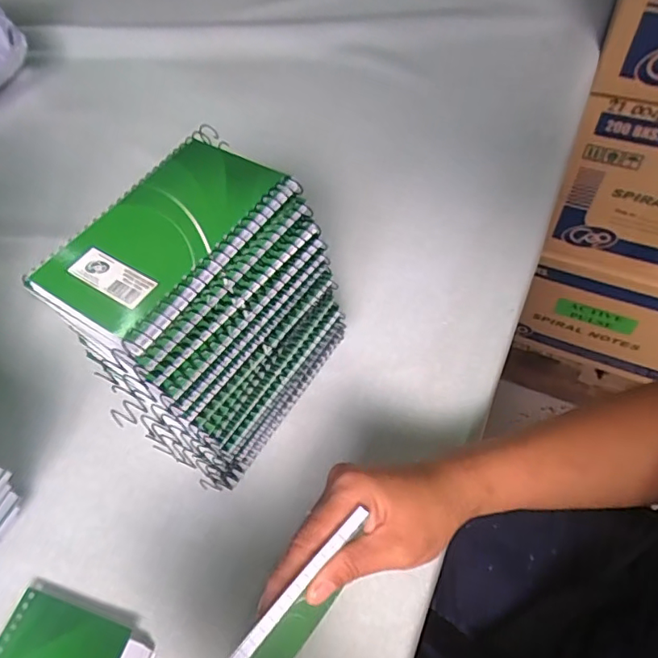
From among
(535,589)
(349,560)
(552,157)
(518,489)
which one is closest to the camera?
(349,560)

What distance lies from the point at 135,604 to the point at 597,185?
76.2 cm

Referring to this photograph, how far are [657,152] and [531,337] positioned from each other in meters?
0.470

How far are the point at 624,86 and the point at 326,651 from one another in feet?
2.192

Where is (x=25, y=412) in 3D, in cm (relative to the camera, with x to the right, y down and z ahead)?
(-24.3, 6.7, 42.8)

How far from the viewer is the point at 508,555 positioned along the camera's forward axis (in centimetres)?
45.3

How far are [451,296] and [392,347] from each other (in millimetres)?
72

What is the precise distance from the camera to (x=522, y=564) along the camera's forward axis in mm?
445

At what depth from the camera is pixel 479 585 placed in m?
0.458

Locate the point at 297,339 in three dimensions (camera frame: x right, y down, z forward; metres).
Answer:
(-0.022, 0.007, 0.370)

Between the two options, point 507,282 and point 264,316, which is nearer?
point 264,316

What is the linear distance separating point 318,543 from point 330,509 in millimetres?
18

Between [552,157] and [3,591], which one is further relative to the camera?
[552,157]

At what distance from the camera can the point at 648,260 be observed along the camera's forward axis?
0.831m

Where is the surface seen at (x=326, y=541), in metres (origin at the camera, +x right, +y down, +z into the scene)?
(-0.001, 0.111, 0.280)

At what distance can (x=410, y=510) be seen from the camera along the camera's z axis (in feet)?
0.956

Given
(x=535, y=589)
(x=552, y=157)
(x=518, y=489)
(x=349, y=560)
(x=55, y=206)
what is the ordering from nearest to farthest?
(x=349, y=560)
(x=518, y=489)
(x=535, y=589)
(x=552, y=157)
(x=55, y=206)

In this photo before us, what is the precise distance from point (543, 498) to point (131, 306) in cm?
26.6

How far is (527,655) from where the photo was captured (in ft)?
1.371

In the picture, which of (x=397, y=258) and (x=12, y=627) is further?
(x=397, y=258)

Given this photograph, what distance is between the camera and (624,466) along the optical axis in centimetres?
32.3

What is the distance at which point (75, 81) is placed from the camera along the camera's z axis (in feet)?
2.265

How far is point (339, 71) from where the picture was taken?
0.643 meters
